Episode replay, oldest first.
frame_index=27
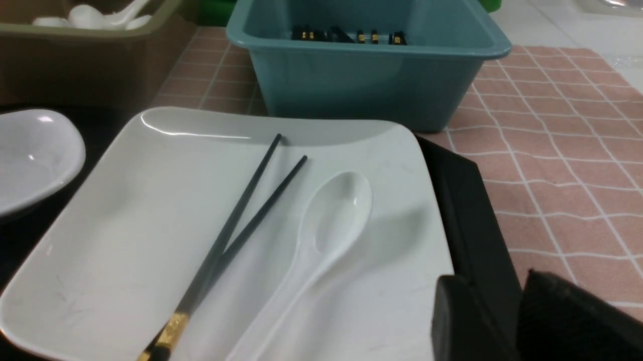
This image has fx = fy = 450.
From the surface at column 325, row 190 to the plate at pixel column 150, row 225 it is 13 cm.
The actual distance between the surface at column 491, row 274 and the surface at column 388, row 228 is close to 7 cm.
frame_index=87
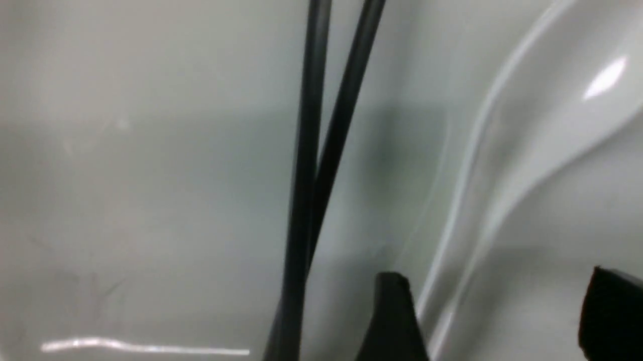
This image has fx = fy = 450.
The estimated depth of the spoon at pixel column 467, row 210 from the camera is 15 cm.
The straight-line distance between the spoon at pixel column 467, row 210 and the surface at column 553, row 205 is 3 cm.
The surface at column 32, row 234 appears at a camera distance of 15 cm.
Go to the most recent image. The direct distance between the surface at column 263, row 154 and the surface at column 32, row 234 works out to 8 cm.
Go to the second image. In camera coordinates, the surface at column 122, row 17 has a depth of 14 cm.
